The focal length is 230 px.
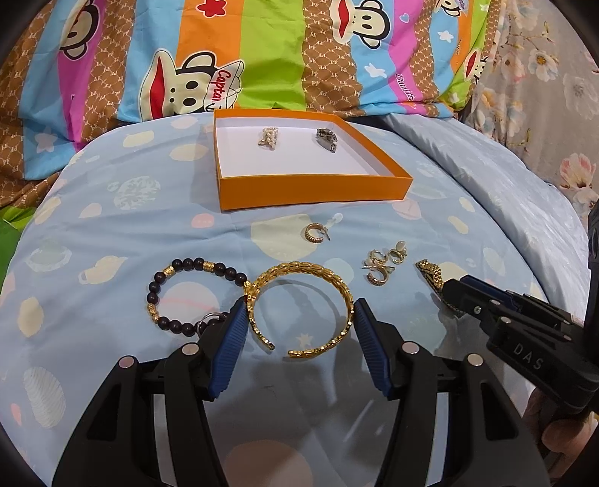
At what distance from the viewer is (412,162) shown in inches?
13.88

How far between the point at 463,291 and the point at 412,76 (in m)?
0.720

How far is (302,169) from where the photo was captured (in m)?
0.256

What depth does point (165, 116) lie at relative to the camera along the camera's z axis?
0.346 meters

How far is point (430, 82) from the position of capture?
546mm

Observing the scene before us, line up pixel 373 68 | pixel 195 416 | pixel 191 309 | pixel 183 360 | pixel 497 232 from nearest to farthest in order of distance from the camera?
pixel 195 416 → pixel 183 360 → pixel 191 309 → pixel 497 232 → pixel 373 68

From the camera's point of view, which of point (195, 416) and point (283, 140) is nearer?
point (195, 416)

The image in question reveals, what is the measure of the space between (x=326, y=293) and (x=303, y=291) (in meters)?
0.016

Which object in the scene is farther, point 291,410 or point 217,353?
point 291,410

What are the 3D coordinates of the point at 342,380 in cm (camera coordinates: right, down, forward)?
(2.5, 7.9, 11.5)

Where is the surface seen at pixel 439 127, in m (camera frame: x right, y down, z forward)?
(0.383, -0.317, 0.489)

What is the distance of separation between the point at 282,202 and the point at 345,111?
0.383m

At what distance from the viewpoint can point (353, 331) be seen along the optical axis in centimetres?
13.7

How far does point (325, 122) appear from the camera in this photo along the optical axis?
35.9 cm

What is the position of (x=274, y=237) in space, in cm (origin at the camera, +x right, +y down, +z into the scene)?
(-1.9, -0.4, 17.5)

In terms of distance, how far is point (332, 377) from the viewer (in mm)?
115

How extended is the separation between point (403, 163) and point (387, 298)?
0.268 m

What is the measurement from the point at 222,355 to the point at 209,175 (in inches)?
7.57

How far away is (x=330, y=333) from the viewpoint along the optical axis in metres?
0.134

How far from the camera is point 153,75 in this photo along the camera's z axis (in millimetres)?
285

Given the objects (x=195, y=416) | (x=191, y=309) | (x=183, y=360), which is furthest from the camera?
(x=191, y=309)

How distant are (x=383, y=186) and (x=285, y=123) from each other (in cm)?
20.6

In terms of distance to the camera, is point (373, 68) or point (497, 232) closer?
point (497, 232)
